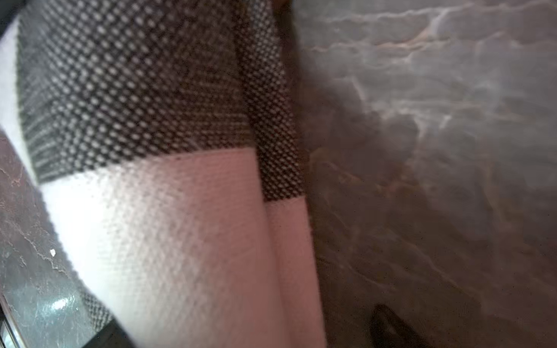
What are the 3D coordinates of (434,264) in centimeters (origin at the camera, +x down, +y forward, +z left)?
(2.9, 9.4, -5.3)

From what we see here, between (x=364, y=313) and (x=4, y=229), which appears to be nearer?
(x=364, y=313)

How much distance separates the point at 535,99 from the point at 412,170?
35 millimetres

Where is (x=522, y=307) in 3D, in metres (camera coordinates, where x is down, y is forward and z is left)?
(0.038, 0.085, -0.073)

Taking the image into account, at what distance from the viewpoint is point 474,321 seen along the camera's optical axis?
8.9 centimetres

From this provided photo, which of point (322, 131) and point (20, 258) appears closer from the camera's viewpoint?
point (322, 131)

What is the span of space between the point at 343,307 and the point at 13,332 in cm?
37.5

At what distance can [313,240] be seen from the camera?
0.364 feet

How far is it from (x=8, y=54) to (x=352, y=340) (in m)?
0.156

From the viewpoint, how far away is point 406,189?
3.80 inches

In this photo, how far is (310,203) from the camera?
0.111 m

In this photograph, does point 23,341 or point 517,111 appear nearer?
point 517,111

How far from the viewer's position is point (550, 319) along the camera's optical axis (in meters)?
0.083

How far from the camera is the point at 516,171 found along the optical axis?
85 millimetres

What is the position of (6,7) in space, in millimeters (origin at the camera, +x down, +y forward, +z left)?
(-49, 73, 86)

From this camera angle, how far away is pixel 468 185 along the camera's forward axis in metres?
0.090

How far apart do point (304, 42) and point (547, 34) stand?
0.072 m

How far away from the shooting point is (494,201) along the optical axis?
87mm

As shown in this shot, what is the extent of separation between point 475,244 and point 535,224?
0.015 m

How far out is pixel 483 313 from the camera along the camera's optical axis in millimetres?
89

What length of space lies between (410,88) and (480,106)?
0.020m
